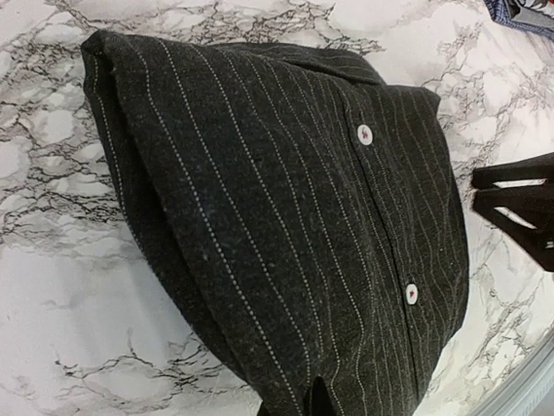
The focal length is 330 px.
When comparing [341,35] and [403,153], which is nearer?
[403,153]

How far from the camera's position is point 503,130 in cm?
30.3

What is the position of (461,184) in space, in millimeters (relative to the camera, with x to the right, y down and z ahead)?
(169, -23, 269)

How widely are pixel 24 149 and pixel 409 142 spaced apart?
0.25m

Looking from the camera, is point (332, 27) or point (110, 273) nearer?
point (110, 273)

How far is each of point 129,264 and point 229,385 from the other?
0.330ft

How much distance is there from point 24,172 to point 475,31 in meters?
0.46

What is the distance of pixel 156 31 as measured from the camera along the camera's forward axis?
0.19 metres

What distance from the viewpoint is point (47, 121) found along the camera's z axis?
16.6cm

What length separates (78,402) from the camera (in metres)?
0.16

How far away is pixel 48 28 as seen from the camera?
16.5cm

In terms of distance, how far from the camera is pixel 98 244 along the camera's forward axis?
6.86 inches

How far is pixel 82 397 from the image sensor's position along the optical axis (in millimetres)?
161

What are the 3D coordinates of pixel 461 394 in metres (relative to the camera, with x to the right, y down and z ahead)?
(0.188, 0.191, 0.263)

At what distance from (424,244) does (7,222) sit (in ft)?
0.87

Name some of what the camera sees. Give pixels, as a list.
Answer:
- cloth (288, 224)

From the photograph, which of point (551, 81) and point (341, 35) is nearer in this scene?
point (341, 35)

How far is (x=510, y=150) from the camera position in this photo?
12.04 inches
